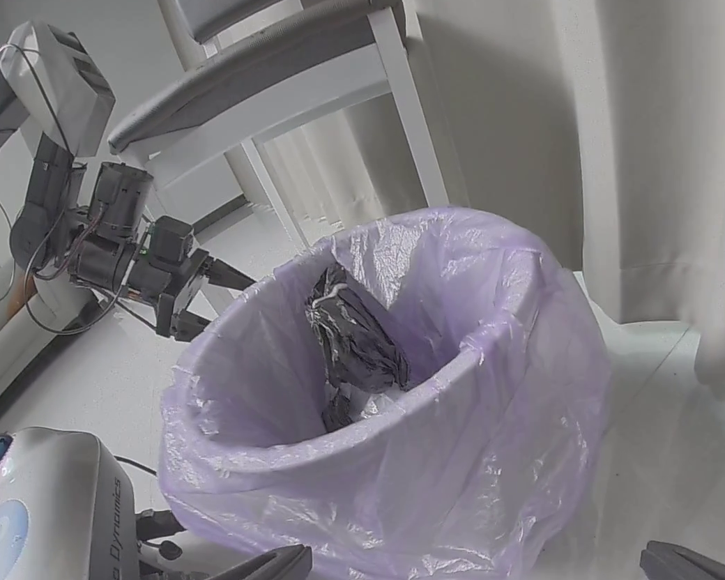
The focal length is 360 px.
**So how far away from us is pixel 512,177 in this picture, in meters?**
Its depth is about 0.465m.

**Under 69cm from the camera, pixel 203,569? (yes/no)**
yes

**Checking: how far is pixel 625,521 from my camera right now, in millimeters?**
Maybe 210mm.

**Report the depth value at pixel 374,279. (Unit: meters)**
I'd say 0.294m.

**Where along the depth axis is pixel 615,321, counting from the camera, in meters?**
Roughly 0.365m.

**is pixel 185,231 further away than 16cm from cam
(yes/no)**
yes

